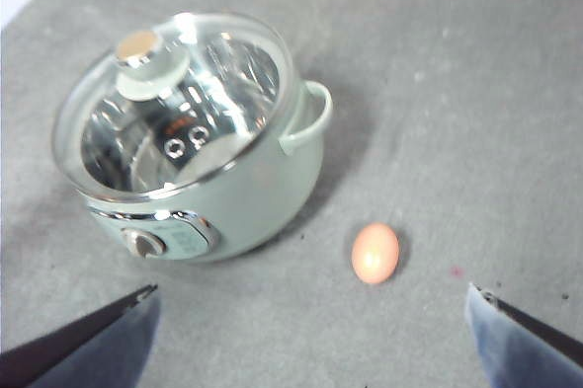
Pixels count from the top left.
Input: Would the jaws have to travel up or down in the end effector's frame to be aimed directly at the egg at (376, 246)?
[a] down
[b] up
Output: a
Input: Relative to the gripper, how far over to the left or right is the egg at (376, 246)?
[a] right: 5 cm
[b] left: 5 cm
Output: a
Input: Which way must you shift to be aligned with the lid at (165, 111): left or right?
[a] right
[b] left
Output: b
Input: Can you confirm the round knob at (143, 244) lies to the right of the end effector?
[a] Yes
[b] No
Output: b
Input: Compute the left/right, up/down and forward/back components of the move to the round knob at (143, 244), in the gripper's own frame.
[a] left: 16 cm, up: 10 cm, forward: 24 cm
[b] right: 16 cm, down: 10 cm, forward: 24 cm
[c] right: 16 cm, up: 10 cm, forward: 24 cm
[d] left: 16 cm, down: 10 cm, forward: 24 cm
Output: d
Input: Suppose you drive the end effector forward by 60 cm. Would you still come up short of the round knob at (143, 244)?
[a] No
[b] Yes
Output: a
